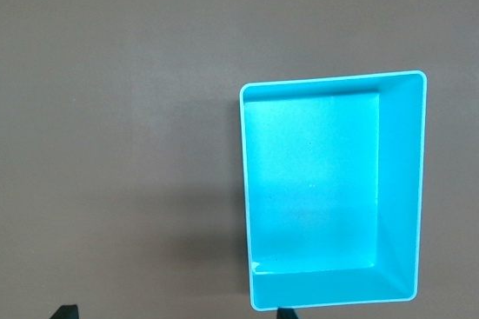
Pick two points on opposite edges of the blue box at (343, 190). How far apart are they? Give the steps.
Real span ~ 25.2 cm
Opposite edges: (245, 196), (421, 186)
Apparent span = sqrt((421 - 245)**2 + (196 - 186)**2) = 176 px
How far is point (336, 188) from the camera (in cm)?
55.4
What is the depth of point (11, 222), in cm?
57.0
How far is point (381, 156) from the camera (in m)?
0.538
